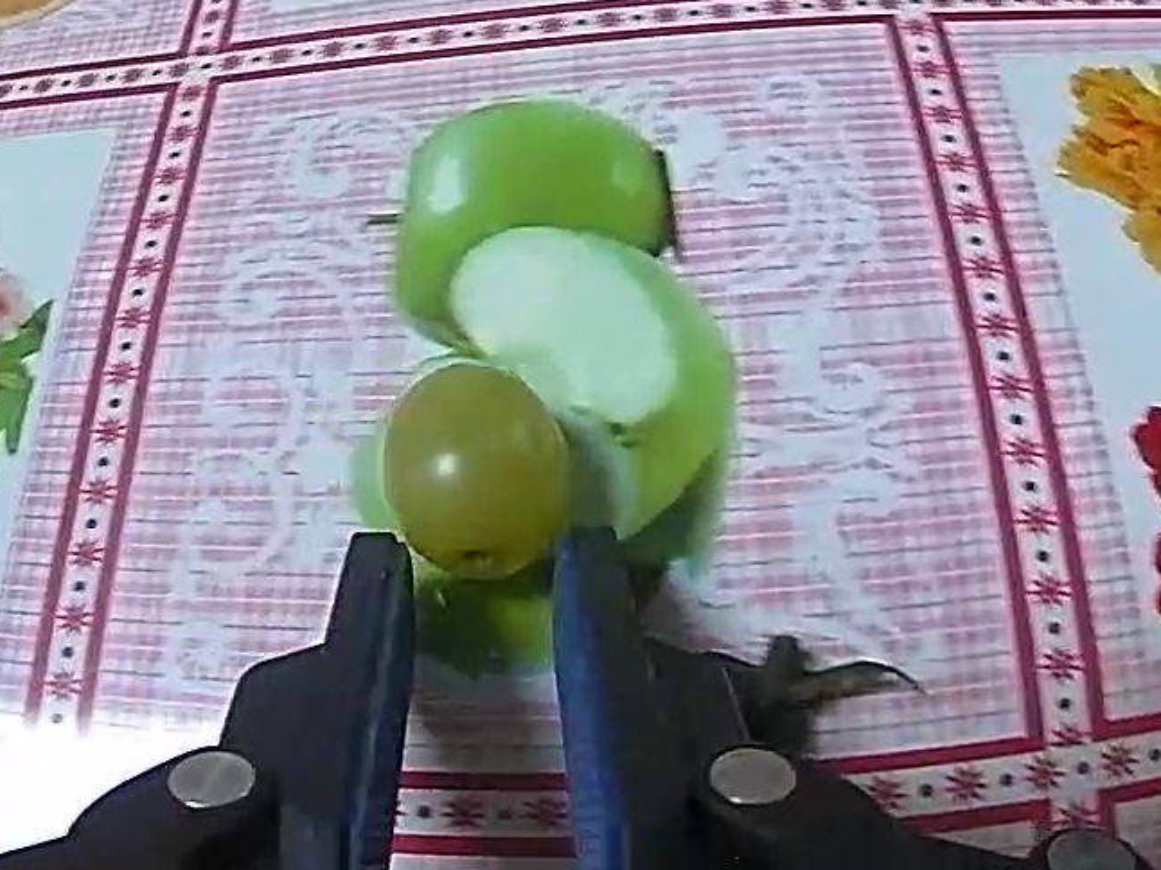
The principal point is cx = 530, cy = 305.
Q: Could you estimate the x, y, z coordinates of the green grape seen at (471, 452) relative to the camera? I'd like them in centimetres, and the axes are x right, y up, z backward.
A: (-0.1, -2.0, -12.7)
